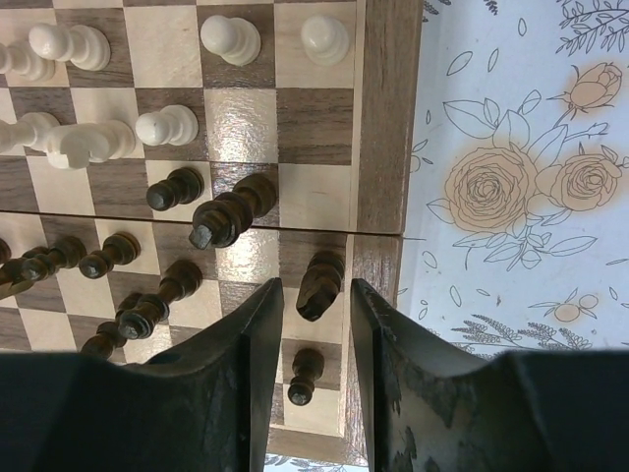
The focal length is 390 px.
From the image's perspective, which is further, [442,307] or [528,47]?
[442,307]

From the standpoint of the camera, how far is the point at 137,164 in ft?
0.566

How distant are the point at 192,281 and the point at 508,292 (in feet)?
0.514

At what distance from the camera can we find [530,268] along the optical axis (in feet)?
0.618

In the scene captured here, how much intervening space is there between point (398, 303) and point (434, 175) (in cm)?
7.0

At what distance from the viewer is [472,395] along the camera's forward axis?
4.1 centimetres

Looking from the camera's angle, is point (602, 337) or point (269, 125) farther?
point (602, 337)

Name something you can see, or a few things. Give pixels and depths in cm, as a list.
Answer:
- checkered wooden chessboard (378,118): 15.0 cm

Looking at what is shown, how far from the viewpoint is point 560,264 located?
0.185 meters

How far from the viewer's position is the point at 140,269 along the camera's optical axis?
193mm

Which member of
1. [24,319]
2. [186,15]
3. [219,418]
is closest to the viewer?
[219,418]

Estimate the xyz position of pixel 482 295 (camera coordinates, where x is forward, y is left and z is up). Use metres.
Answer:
(0.197, -0.084, -0.028)

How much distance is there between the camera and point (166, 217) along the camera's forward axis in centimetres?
18.0

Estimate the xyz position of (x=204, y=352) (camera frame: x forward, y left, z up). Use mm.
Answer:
(79, 23, -23)

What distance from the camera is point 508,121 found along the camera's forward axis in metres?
0.166

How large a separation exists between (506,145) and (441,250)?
57mm

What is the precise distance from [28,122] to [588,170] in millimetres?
243

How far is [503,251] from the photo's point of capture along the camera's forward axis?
0.614 ft
